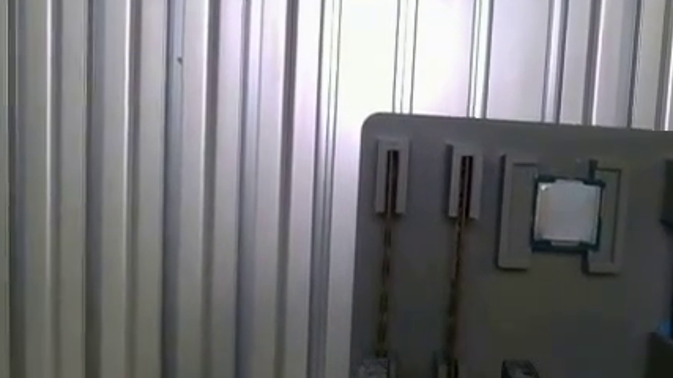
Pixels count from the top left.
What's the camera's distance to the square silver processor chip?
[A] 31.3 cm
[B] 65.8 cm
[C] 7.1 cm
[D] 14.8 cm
A
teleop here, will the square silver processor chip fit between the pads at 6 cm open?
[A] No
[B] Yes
B
